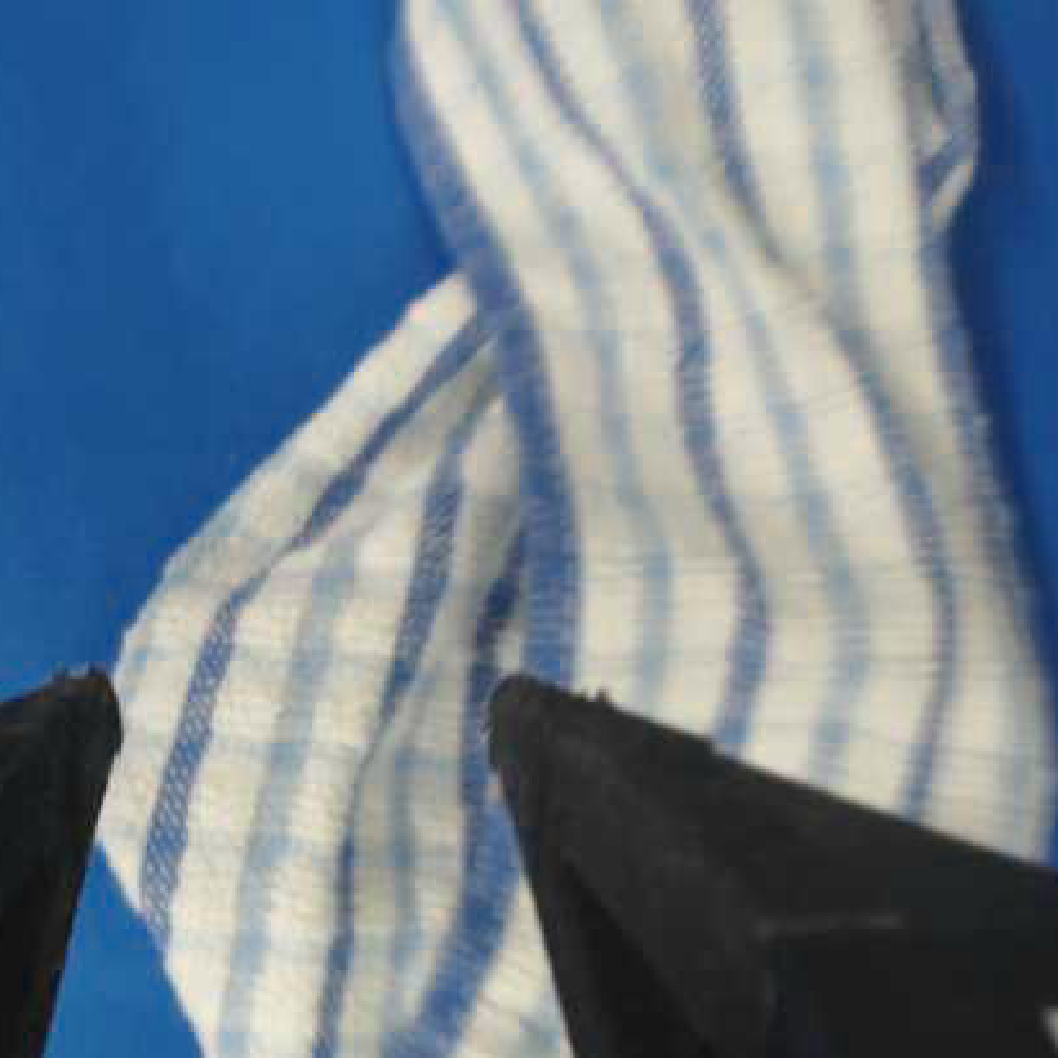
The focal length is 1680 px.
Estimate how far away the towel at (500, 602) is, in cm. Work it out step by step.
Actual size ≈ 12.4 cm
Edges: (148, 602), (1028, 602)
Size in pixels = 1028 − 148 = 880 px
Distance from the camera = focal length × actual size ÷ size in pixels = 1680 × 12.4 ÷ 880 = 23.7 cm
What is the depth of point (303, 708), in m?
0.24
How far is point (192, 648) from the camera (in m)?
0.24
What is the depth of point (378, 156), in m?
0.25
